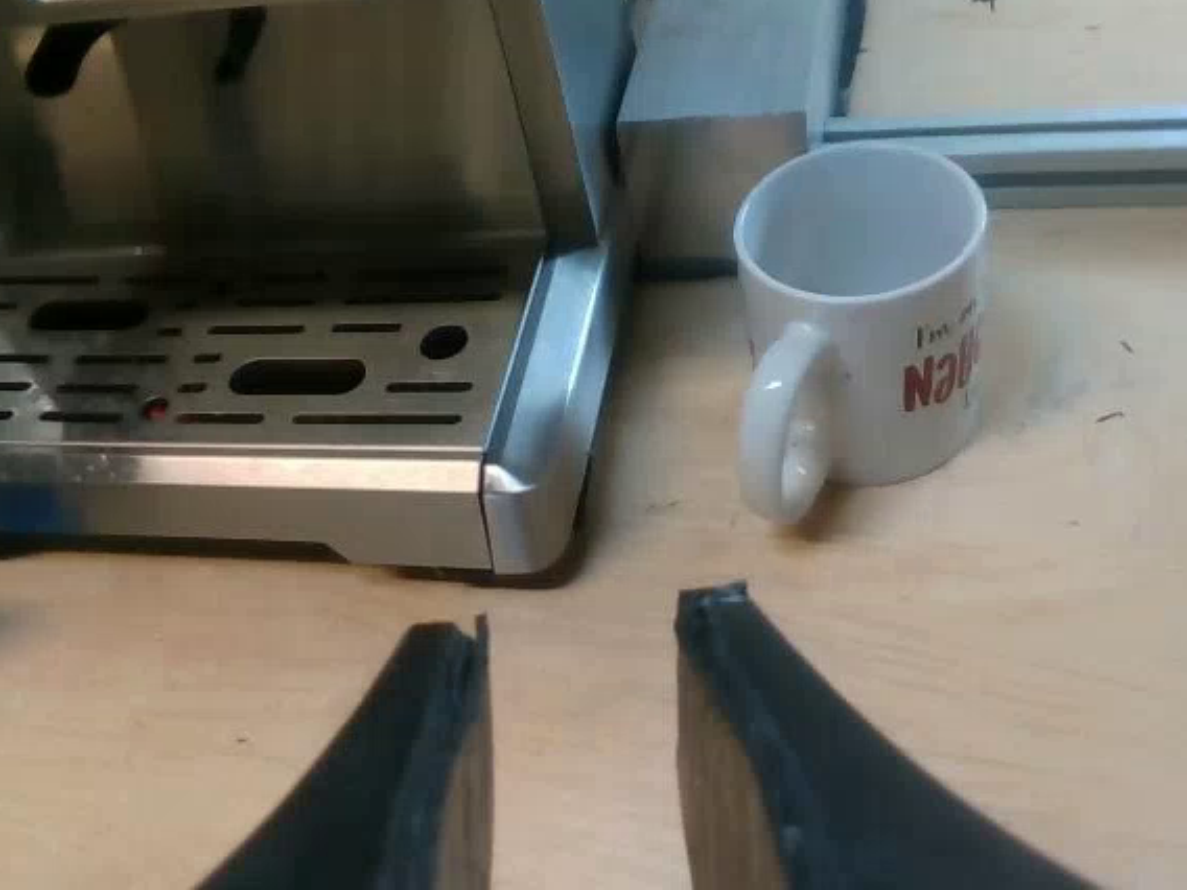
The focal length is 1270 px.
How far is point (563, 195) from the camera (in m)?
0.50
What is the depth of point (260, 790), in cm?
43.5
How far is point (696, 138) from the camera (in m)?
0.51
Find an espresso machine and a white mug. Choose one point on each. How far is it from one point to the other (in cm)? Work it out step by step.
Espresso machine: pixel (251, 253), depth ≈ 54.9 cm
White mug: pixel (859, 237), depth ≈ 46.9 cm
Difference across the image ≈ 24.1 cm
Depth difference = 54.9 - 46.9 = 8.0 cm
Distance = √(difference across the image² + depth difference²) = √(24.1² + 8.0²) = 25.4 cm
